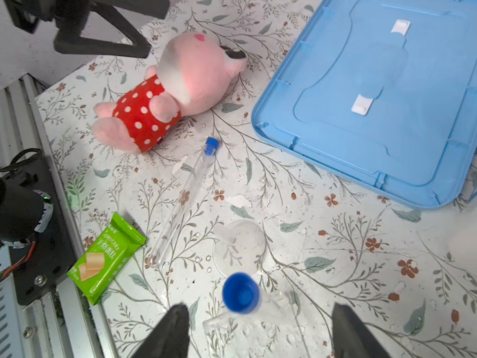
If the pink plush @ x=183, y=88 is nudged a bit to the left in the camera view, does the horizontal gap between it and the green packet @ x=94, y=271 shrink? yes
To carry something from the blue cap @ x=212, y=143 over to the green packet @ x=94, y=271, which direction in the camera image does the arm travel, left or right? left
Would a rightward sideways sweep of the gripper, in the camera's view, be the direction that could clip the blue cap @ x=212, y=143? no
With image rows numbered from the top starting at zero, is the row number of the green packet @ x=94, y=271 larger than that of the pink plush @ x=183, y=88? yes
